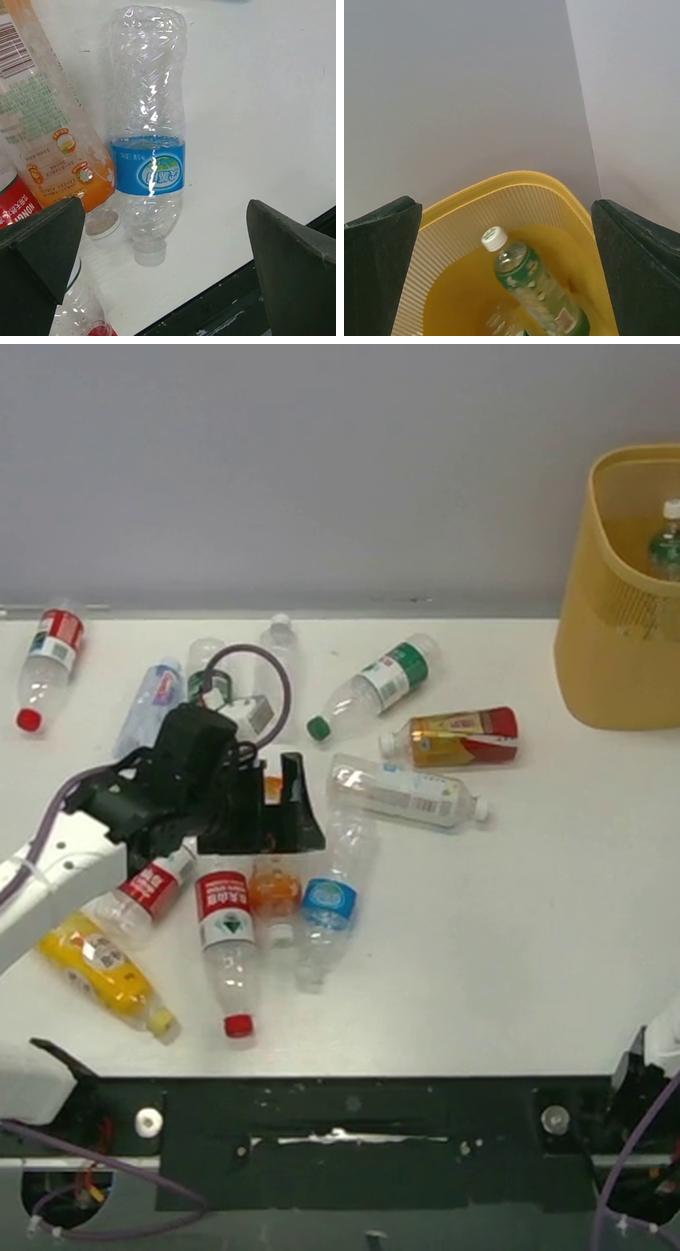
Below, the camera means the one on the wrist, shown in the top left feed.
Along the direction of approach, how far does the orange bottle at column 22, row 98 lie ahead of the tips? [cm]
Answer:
The orange bottle at column 22, row 98 is 7.3 cm ahead.
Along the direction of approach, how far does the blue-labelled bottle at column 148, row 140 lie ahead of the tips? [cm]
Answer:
The blue-labelled bottle at column 148, row 140 is 11.2 cm ahead.
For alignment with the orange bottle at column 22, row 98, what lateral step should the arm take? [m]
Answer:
It comes to 0.091 m to the left.
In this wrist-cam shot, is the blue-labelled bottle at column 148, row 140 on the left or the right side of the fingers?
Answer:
Going by the photo, left.
